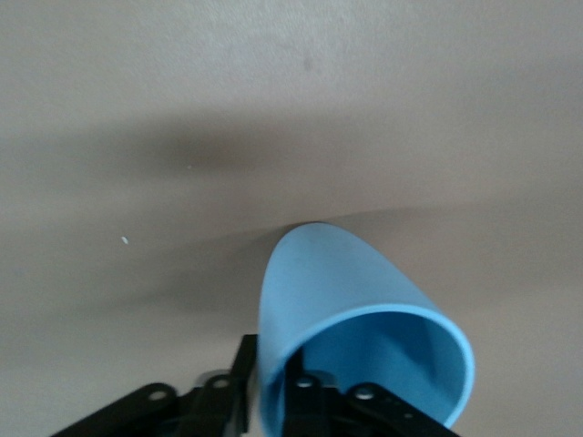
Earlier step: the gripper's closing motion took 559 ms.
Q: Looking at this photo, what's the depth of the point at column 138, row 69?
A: 0.169 m
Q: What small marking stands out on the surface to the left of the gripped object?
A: A tiny white speck
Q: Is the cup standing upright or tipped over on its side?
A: Tipped over on its side
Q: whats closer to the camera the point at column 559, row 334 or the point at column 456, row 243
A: The point at column 456, row 243
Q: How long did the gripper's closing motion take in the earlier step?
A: 559 ms
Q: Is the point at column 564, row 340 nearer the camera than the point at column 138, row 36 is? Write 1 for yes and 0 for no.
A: 0
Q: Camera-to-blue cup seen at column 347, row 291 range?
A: 0.140 m
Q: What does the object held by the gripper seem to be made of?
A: It seems to be made of plastic.
